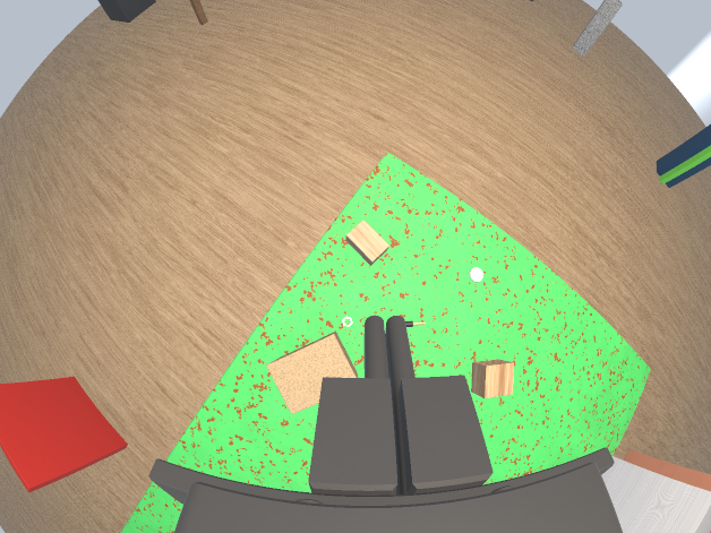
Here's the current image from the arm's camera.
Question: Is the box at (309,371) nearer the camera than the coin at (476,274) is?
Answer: yes

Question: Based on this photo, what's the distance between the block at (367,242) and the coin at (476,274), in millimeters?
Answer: Roughly 172 millimeters.

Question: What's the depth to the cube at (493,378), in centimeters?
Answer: I'd estimate 34.6 centimeters.

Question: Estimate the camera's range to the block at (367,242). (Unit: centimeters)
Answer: Roughly 39.0 centimeters from the viewpoint.

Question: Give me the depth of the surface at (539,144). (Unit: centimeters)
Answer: Depth: 119.7 centimeters.

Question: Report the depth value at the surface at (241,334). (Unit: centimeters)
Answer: Depth: 99.2 centimeters.

